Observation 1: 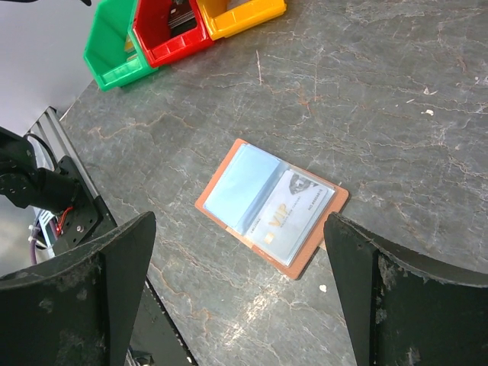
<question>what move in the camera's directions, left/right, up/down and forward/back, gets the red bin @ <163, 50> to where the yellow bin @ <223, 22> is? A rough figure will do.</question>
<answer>0.10 m right, then 0.02 m up, then 0.05 m back</answer>
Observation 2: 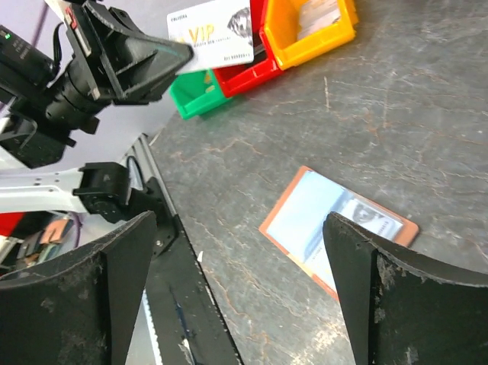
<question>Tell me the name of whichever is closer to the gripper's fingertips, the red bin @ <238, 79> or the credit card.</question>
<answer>the credit card</answer>
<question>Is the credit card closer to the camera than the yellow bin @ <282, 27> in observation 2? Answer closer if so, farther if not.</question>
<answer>closer</answer>
